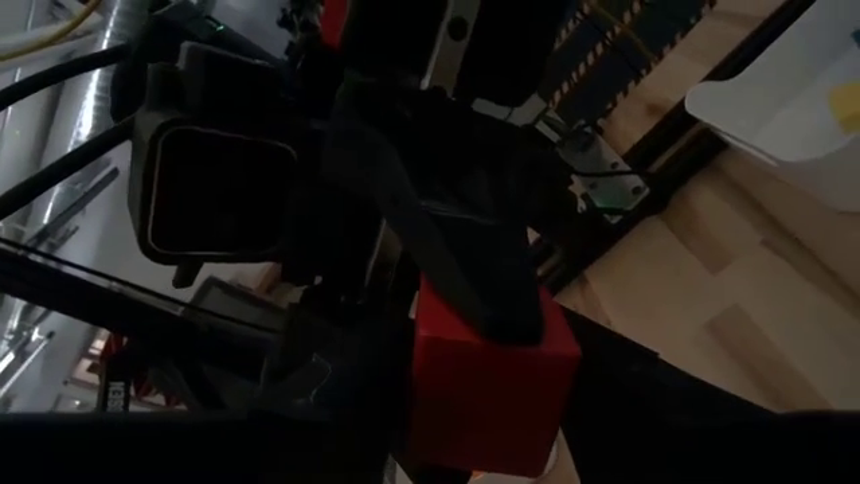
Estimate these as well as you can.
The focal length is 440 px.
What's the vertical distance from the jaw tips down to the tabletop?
27.3cm
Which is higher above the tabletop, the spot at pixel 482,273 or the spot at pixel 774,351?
the spot at pixel 482,273
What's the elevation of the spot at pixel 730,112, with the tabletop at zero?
4.8cm
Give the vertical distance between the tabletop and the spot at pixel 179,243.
34.3cm
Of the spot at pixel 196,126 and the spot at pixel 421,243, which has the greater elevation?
the spot at pixel 196,126
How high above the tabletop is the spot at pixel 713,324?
0.0cm
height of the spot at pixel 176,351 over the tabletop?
31.1cm
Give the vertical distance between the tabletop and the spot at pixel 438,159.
29.4cm
